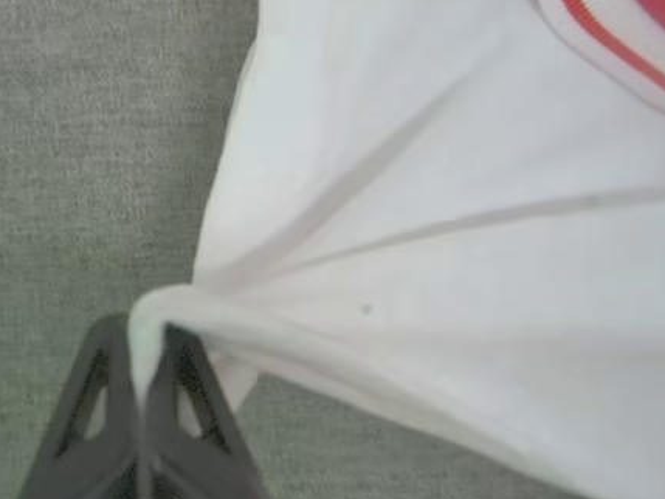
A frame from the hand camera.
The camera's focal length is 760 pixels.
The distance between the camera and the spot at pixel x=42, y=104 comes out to 13.9cm.
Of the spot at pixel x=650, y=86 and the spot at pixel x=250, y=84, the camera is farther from the spot at pixel x=650, y=86.
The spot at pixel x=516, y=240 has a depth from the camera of 14.5cm.
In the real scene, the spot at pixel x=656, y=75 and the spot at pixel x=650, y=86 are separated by 0.3cm, point to point.
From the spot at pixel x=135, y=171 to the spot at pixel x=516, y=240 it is 7.0cm.
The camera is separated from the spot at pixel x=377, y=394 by 13.5cm.
